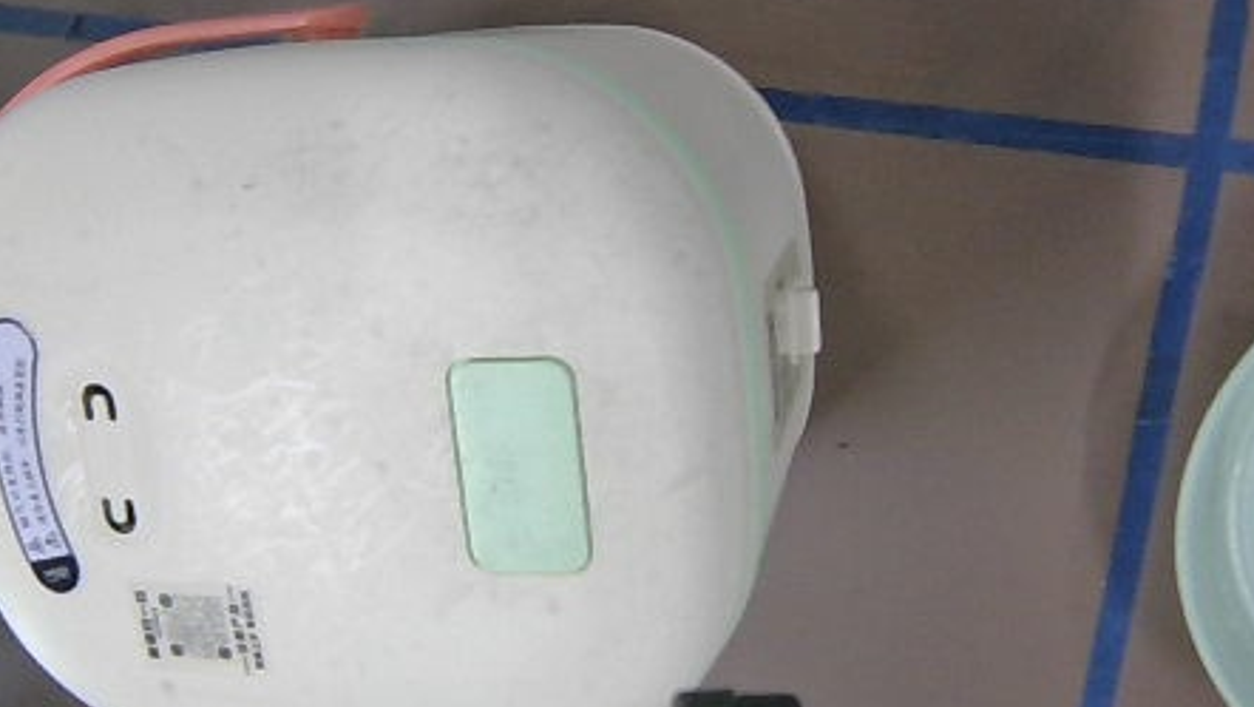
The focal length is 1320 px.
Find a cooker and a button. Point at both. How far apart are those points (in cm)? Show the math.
Cooker: at (290, 325), depth ~ 26.5 cm
Button: at (520, 464), depth ~ 26.1 cm
Offset in the image plane ~ 5.4 cm
Depth offset = 26.5 - 26.1 = 0.4 cm
Straight-line distance = sqrt(offset in the image plane**2 + depth offset**2) = sqrt(5.4**2 + 0.4**2) = 5.4 cm
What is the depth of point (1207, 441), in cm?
38.6
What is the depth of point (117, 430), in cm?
28.2
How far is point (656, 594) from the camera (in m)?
0.267
